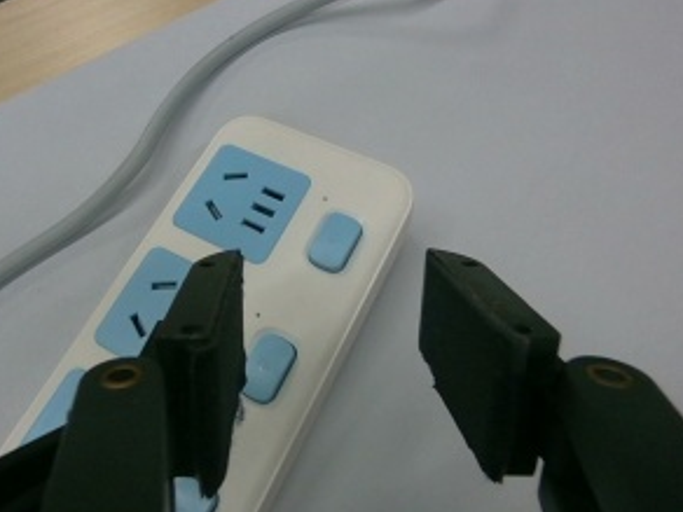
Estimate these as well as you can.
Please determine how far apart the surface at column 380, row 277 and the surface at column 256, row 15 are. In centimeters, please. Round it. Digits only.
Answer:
15
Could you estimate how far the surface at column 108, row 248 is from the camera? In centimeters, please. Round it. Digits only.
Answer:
19
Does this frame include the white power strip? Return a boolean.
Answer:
true
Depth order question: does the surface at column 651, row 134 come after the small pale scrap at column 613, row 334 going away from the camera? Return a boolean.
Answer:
small pale scrap not found
